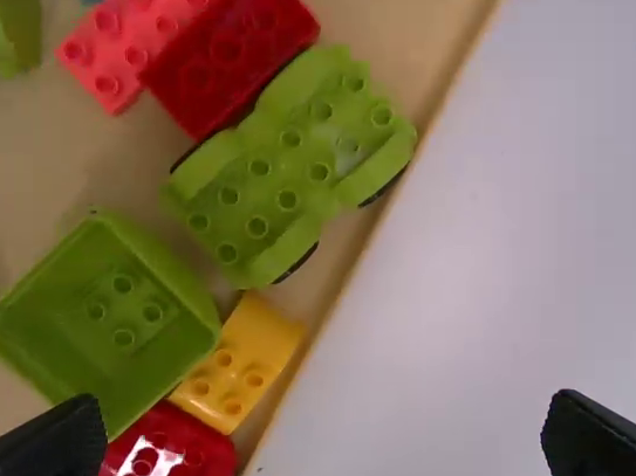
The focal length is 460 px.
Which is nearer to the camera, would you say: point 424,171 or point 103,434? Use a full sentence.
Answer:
Out of point 424,171 and point 103,434, closest to the camera is point 103,434.
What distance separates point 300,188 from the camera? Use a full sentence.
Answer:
The distance between the lens and point 300,188 is 17.7 cm.
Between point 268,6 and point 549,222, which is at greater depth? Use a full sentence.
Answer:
In terms of distance to the camera, between point 268,6 and point 549,222 the larger belongs to point 549,222.
